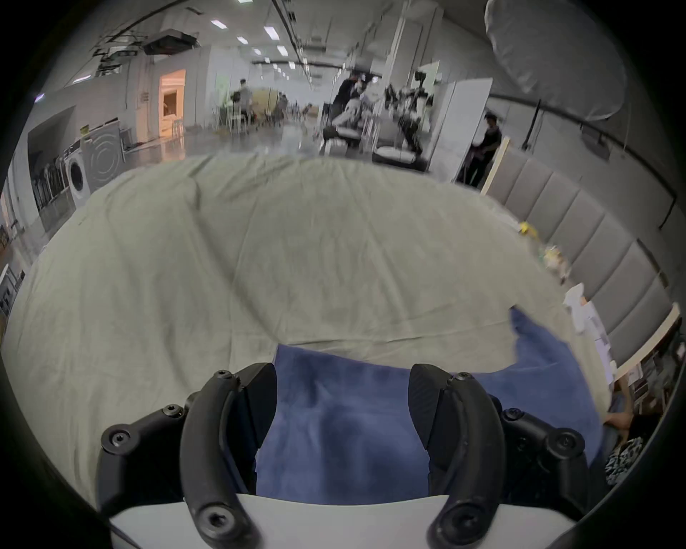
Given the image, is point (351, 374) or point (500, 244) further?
point (500, 244)

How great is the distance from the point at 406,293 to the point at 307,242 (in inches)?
6.30

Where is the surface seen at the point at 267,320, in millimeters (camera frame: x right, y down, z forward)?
(-77, 46, 193)

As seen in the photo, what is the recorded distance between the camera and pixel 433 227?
0.425 metres

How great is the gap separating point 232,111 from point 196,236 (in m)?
5.685

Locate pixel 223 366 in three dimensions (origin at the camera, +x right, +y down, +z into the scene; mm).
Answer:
(-106, 81, 149)

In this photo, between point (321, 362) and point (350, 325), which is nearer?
point (321, 362)

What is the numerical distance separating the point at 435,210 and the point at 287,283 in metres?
0.470

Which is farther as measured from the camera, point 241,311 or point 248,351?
point 241,311

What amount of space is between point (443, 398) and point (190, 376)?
0.633ft

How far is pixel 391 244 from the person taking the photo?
1.103 ft

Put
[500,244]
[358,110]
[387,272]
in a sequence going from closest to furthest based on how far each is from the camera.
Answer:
[387,272] < [500,244] < [358,110]

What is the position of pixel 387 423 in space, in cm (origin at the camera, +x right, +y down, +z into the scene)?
(3.7, 12.3, 13.8)

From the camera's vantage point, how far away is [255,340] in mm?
175

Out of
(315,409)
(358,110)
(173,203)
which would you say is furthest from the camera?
(358,110)

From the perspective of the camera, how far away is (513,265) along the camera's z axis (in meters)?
0.404

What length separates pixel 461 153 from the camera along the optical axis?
6.793 feet

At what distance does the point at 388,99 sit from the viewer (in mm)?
1904

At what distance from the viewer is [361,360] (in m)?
0.183

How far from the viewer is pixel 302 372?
15.7cm

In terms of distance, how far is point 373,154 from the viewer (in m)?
2.372

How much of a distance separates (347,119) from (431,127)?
5.041ft

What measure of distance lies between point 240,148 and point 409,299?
3.593 m
